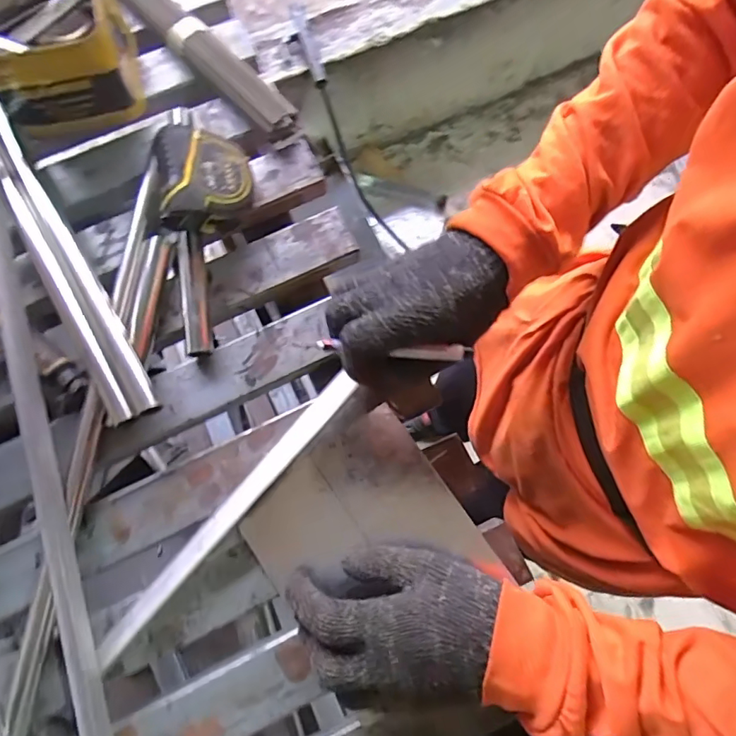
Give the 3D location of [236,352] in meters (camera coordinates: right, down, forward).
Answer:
(-0.112, -0.013, 0.421)

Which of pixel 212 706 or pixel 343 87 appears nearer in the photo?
pixel 212 706

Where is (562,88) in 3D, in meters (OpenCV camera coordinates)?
(0.605, -0.873, 1.583)

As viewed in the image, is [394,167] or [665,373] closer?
[665,373]

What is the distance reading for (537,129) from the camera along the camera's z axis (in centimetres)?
154.3

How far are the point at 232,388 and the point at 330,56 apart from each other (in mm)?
985

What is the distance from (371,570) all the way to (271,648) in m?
0.100

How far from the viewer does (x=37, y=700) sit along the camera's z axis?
35.1cm

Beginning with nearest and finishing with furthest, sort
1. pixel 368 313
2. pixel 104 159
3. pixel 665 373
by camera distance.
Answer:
pixel 665 373 → pixel 368 313 → pixel 104 159

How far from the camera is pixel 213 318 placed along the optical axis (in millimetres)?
440

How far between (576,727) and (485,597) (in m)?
0.079

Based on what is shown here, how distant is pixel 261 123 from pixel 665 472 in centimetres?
42.5

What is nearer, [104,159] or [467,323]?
[467,323]

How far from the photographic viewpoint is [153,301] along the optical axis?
1.377 feet

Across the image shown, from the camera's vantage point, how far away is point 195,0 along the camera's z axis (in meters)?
0.499

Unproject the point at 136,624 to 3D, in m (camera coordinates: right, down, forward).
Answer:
(-0.165, 0.182, 0.352)

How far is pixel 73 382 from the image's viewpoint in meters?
0.386

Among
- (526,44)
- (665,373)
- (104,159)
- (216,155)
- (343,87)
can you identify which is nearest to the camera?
(665,373)

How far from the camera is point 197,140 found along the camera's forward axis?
39.9cm

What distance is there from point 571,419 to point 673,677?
17.8cm

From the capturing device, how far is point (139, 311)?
0.412 metres

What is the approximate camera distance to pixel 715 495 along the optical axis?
275mm

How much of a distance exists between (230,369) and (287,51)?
957mm
